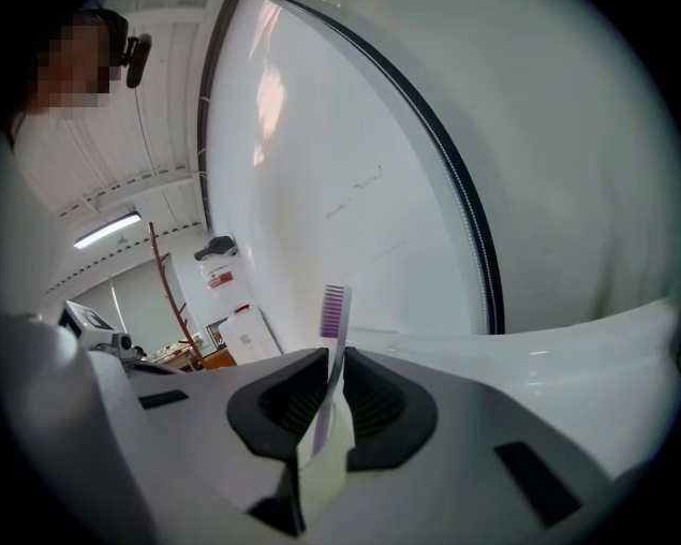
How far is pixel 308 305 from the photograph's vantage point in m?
0.40

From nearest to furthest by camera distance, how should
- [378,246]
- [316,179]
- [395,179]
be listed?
1. [395,179]
2. [378,246]
3. [316,179]

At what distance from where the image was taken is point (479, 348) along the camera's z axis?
0.419 ft

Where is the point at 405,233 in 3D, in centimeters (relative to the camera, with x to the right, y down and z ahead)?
(6.8, -4.1, 15.9)

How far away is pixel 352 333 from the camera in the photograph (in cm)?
28.0

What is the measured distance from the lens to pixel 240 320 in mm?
878

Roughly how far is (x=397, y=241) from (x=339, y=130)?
0.16 m

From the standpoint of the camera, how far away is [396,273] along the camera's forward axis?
7.27 inches

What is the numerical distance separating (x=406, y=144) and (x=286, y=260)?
1.163 feet

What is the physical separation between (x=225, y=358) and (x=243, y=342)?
76.2 centimetres

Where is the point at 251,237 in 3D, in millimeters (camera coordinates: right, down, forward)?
(-357, -139, 593)

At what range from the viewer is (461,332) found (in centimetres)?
14.6

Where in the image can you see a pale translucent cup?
(322, 470)

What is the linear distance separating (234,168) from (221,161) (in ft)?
1.25

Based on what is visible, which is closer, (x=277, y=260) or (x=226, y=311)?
(x=277, y=260)

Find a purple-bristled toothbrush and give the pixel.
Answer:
(334, 314)

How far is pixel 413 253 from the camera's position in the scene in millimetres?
161

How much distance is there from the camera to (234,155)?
0.49 meters

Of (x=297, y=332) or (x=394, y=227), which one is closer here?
(x=394, y=227)
